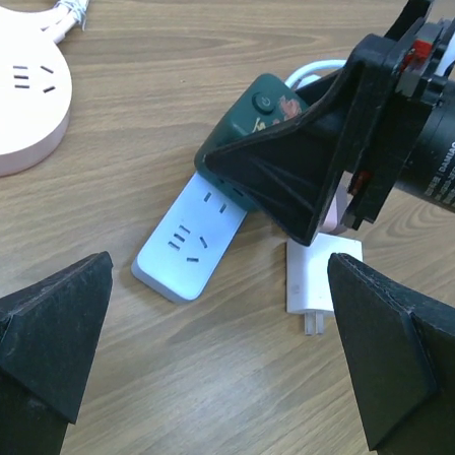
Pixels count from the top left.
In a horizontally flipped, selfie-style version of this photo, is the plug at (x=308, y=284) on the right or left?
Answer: Left.
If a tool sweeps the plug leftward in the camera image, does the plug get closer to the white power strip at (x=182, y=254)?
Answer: Yes.
